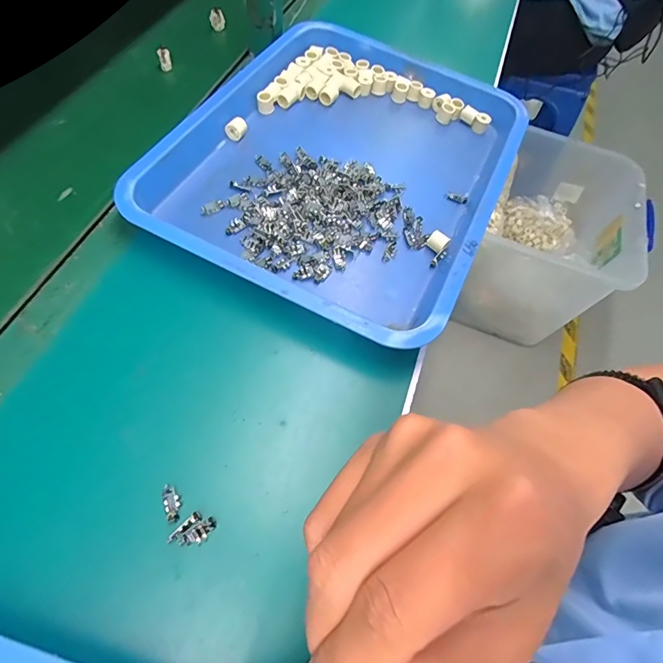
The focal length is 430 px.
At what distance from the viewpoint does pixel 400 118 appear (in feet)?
1.910

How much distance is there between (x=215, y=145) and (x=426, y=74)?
31.2 cm

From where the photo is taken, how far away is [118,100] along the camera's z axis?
55.0 centimetres

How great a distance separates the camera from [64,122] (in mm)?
510

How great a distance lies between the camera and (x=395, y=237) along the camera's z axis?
466mm

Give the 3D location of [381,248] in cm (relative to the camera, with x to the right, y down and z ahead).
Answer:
(5.3, -8.8, 46.1)

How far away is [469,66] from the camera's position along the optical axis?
1.063 meters

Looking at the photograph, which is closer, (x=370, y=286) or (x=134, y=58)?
(x=370, y=286)

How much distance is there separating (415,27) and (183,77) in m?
0.708

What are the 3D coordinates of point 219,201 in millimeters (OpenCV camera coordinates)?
(-119, -138, 460)

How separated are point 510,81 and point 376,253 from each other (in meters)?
1.202

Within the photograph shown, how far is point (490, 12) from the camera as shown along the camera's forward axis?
3.123 feet

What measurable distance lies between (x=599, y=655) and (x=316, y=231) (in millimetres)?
384

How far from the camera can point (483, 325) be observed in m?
1.341

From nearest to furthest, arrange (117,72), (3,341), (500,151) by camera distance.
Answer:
(3,341)
(500,151)
(117,72)

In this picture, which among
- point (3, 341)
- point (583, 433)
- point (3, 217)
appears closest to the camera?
point (583, 433)

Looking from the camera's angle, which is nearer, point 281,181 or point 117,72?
point 281,181

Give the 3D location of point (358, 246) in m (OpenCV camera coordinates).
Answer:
(0.028, -0.089, 0.452)

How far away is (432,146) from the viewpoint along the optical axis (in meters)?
0.570

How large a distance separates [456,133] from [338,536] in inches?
23.19

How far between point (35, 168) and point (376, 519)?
52.2cm

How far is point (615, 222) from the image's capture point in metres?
1.118
